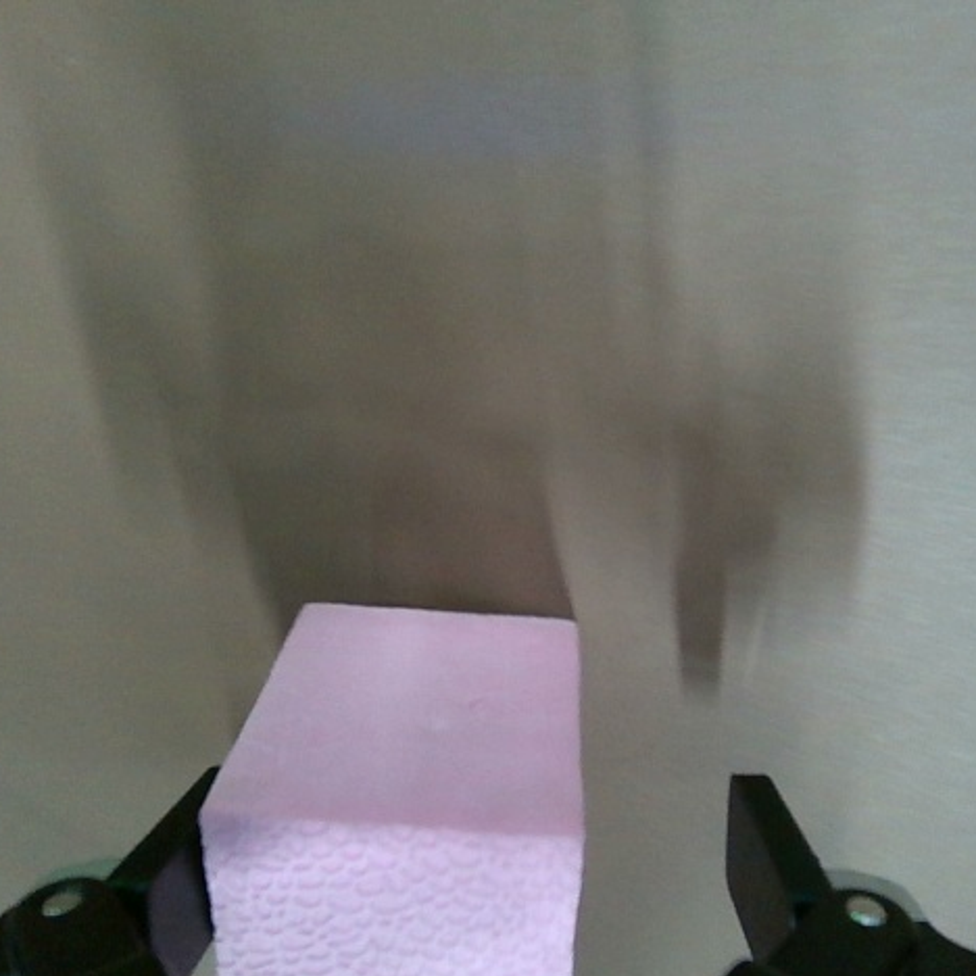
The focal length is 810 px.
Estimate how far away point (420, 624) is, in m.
0.164
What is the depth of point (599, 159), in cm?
13.9
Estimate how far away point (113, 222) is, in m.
0.162
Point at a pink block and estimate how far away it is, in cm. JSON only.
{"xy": [395, 808], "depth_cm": 12.2}
